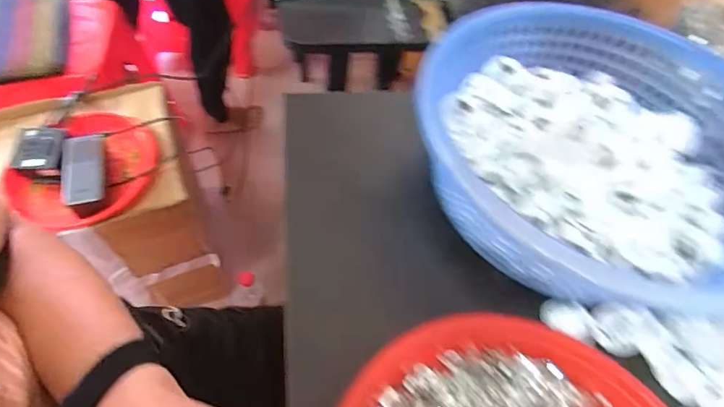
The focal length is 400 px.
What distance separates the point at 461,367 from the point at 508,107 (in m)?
0.225

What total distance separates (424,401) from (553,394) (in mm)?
88

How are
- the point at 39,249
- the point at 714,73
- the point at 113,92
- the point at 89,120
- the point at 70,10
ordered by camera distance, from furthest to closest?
the point at 70,10 > the point at 113,92 > the point at 89,120 > the point at 714,73 > the point at 39,249

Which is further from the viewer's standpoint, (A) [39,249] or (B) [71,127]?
(B) [71,127]

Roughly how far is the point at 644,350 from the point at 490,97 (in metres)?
0.229

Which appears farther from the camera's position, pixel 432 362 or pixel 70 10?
pixel 70 10

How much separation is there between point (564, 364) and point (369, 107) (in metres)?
0.298

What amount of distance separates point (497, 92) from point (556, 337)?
21.5 centimetres

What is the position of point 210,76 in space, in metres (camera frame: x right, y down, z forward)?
(-0.416, -0.348, 1.054)

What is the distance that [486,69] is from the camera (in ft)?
1.292

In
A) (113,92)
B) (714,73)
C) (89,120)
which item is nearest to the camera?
(714,73)

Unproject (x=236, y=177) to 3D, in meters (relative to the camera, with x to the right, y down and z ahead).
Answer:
(-0.400, -0.085, 1.241)

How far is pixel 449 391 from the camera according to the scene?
0.952ft

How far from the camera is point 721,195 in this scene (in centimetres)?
34.4

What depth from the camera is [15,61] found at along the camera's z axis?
764 millimetres

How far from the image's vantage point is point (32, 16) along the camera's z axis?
785 millimetres

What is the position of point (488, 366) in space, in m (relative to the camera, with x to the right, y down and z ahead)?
(0.087, 0.113, 0.299)

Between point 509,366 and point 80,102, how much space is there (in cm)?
82.0

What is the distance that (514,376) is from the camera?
11.73 inches

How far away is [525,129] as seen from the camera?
35.9cm

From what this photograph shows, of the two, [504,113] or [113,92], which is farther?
[113,92]

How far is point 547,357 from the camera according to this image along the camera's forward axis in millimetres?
304

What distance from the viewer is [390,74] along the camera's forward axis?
53.9 centimetres
